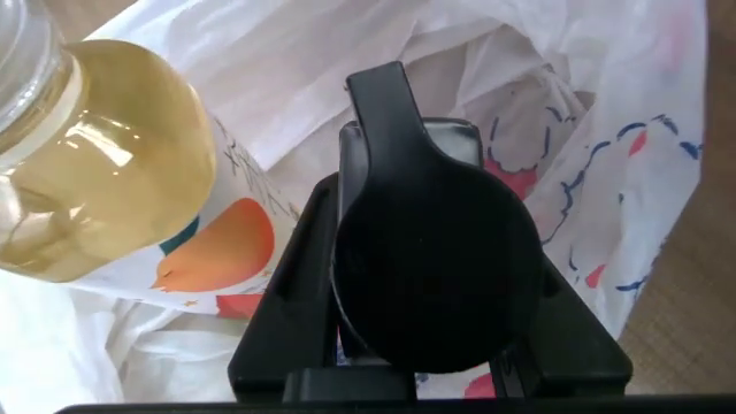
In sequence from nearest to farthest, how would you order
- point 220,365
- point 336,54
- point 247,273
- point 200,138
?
point 200,138
point 247,273
point 220,365
point 336,54

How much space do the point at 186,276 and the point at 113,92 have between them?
60mm

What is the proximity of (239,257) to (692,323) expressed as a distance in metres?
0.207

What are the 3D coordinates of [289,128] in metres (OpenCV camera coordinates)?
(-0.048, -0.047, 0.229)

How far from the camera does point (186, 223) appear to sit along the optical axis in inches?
4.25

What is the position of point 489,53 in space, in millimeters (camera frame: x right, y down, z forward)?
(73, -91, 224)

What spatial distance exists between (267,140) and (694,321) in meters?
0.239

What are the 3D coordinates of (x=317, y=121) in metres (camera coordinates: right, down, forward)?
(-0.031, -0.052, 0.234)

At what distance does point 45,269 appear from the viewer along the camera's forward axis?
0.303ft

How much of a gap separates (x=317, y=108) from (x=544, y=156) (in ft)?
0.452

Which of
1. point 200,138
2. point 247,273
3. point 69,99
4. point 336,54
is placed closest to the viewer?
point 69,99

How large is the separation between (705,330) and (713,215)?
6.4 centimetres

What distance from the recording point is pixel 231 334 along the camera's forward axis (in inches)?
7.37

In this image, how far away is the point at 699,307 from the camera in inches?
7.02

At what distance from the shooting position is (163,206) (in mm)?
102

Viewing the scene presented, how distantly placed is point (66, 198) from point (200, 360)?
0.125 meters

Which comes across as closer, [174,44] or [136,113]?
[136,113]

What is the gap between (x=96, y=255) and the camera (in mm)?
96

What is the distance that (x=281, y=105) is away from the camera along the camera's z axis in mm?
226

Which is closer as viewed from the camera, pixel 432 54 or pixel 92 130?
pixel 92 130

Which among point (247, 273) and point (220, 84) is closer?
point (247, 273)

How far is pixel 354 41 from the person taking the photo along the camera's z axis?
0.239 m

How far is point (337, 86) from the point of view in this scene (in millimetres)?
238
